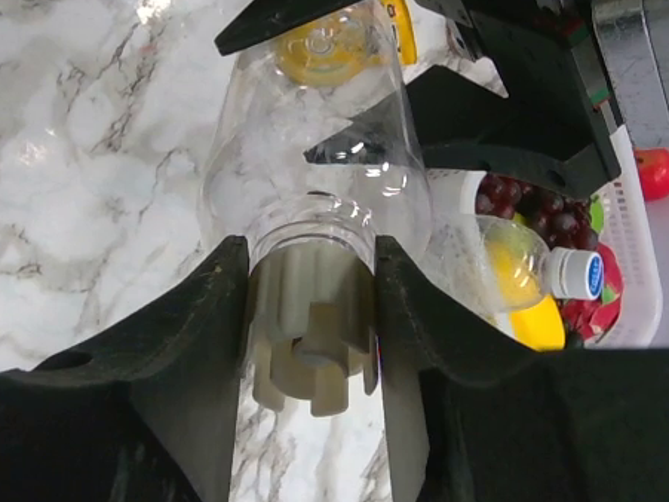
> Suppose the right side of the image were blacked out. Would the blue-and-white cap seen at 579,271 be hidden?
yes
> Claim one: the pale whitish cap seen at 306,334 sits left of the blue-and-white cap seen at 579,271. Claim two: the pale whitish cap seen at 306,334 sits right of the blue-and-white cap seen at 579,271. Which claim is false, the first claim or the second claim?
the second claim
